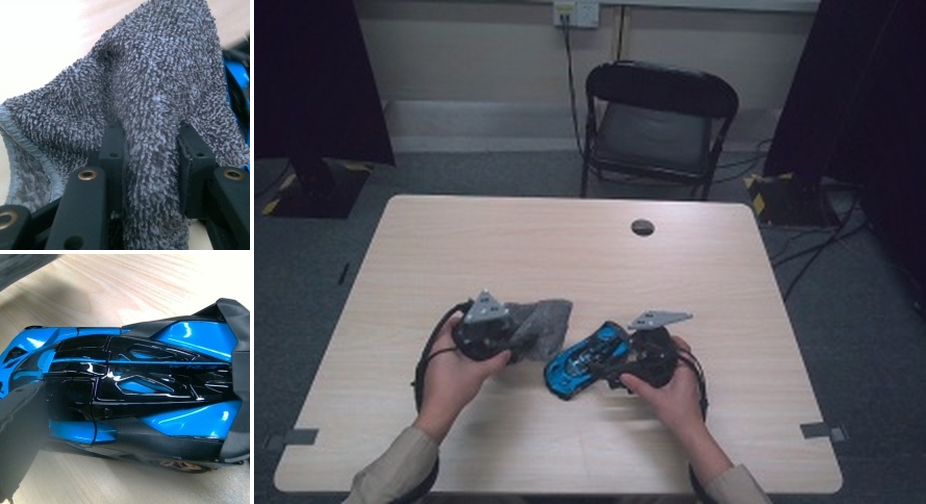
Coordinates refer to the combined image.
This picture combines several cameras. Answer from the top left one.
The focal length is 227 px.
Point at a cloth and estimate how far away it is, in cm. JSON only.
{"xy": [150, 104], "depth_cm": 8.5}
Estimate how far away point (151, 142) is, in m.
0.08
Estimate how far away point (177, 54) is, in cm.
9.7
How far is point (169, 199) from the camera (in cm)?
7.5
